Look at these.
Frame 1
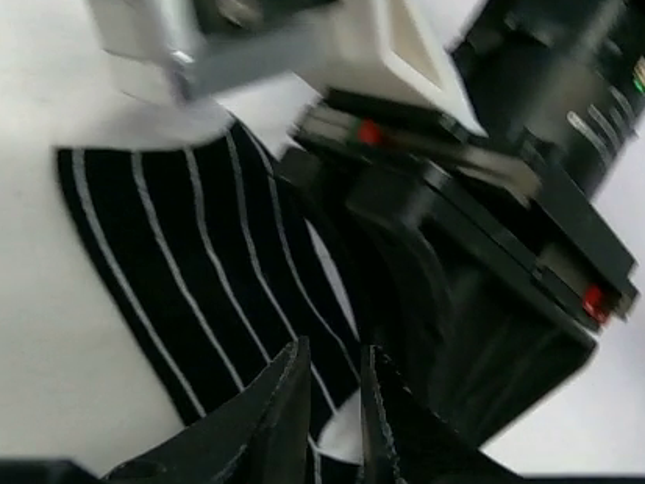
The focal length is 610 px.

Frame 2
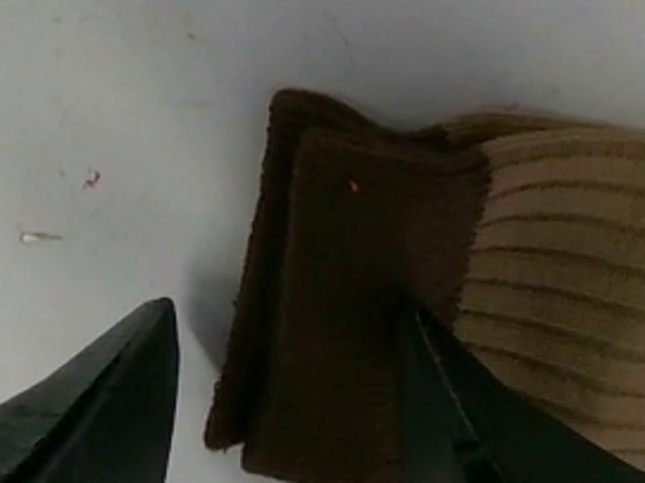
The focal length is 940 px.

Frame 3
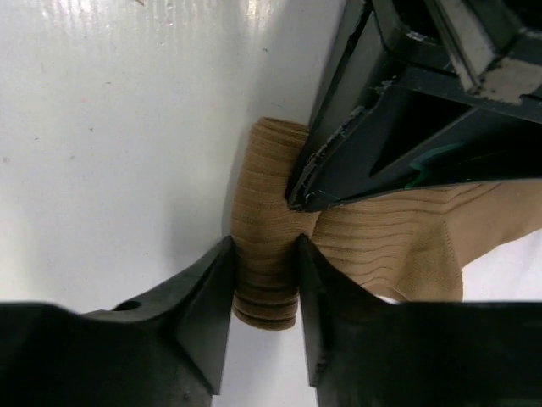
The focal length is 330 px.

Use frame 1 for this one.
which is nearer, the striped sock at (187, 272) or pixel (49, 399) Pixel (49, 399) is closer to the camera.
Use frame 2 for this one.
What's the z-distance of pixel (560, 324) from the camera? Around 0.150 meters.
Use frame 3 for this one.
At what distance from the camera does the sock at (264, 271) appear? Close to 0.138 meters.
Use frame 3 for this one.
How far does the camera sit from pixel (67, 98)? Roughly 0.117 meters.
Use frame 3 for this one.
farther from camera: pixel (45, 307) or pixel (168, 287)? Probably pixel (168, 287).
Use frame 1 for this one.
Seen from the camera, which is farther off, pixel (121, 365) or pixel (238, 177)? Pixel (238, 177).
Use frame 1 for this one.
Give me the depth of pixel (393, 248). 0.145 meters from the camera.
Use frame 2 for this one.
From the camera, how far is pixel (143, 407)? Estimated at 0.126 meters.
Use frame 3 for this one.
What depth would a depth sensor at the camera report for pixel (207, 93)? 0.129 meters, roughly.
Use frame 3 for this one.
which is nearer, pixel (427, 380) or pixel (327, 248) Looks like pixel (427, 380).
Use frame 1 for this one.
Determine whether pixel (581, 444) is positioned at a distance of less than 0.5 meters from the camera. yep
